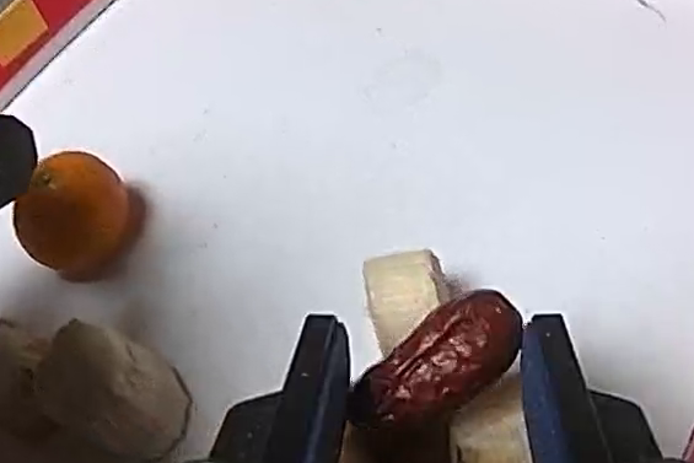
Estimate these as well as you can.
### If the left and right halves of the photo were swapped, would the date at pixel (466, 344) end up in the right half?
No.

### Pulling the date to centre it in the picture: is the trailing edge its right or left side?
Right.

